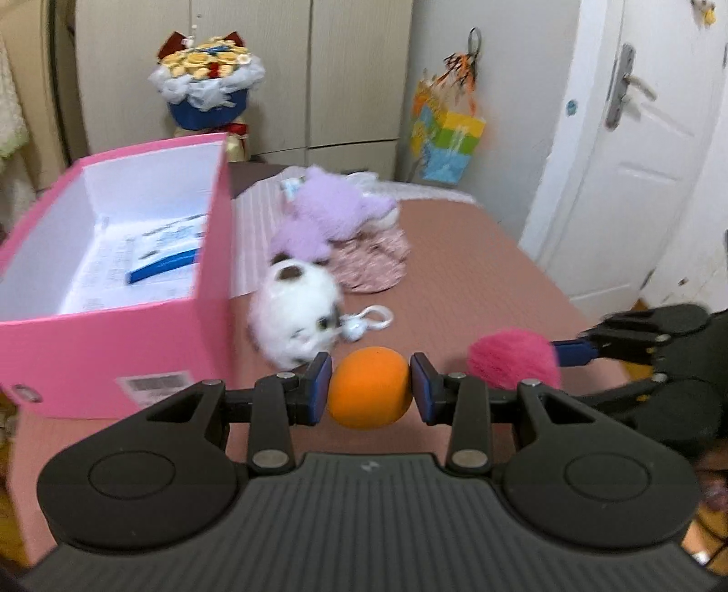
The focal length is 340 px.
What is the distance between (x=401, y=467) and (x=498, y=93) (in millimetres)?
858

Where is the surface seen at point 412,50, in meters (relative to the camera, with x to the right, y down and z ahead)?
(0.158, -0.813, 0.991)

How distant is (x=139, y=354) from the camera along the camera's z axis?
0.152 meters

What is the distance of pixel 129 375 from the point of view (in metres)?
0.160

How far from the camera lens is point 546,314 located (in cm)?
32.7

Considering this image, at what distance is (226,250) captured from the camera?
0.986ft

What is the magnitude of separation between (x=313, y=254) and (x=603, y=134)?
2.429ft

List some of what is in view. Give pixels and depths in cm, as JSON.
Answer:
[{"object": "purple plush", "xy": [332, 214], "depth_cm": 30.7}, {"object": "open pink box", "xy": [114, 346], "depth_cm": 14.3}, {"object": "colourful gift bag", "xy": [446, 141], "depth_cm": 76.2}, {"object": "white door", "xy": [637, 160], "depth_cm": 67.3}, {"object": "white plush", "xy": [296, 314], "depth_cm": 21.9}, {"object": "floral cloth", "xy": [373, 264], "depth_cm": 32.5}]

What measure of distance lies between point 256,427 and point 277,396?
0.058ft

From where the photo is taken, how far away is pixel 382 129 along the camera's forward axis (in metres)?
1.129

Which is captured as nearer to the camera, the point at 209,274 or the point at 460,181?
the point at 209,274

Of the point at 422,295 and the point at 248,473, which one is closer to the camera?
the point at 248,473

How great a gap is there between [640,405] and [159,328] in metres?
0.230

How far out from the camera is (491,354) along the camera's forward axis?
20.4cm

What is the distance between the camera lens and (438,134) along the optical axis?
2.479ft

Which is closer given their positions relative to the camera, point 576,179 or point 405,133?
point 576,179

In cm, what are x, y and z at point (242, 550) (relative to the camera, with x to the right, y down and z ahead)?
(-1.9, 4.1, 3.7)

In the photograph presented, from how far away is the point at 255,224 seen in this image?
1.299 feet
